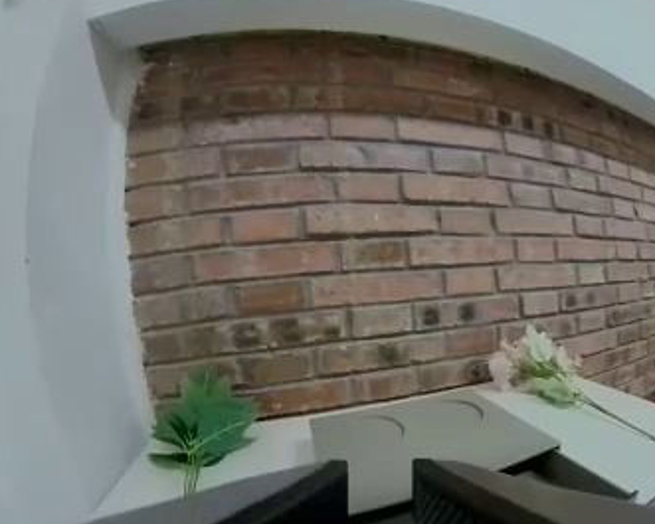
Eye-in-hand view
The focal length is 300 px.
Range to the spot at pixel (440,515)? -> Relative to the camera, the spot at pixel (440,515) sits at a depth of 2.6 in.
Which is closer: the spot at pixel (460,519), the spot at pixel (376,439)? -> Looking at the spot at pixel (460,519) and the spot at pixel (376,439), what sits nearer the lens is the spot at pixel (460,519).
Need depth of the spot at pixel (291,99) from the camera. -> The distance between the camera and the spot at pixel (291,99) comes out to 20.8 in.
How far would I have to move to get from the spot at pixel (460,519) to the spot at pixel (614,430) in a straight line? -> Measured in 3D, the distance from the spot at pixel (460,519) to the spot at pixel (614,430) is 16.8 in.
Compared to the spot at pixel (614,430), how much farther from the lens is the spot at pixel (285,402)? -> Seen from the camera, the spot at pixel (285,402) lies further off than the spot at pixel (614,430) by about 9.0 in.
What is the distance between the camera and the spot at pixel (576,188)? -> Along the camera's viewing axis, the spot at pixel (576,188) is 22.9 in out.
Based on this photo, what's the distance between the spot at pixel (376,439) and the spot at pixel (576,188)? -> The spot at pixel (376,439) and the spot at pixel (576,188) are 29.0 in apart.
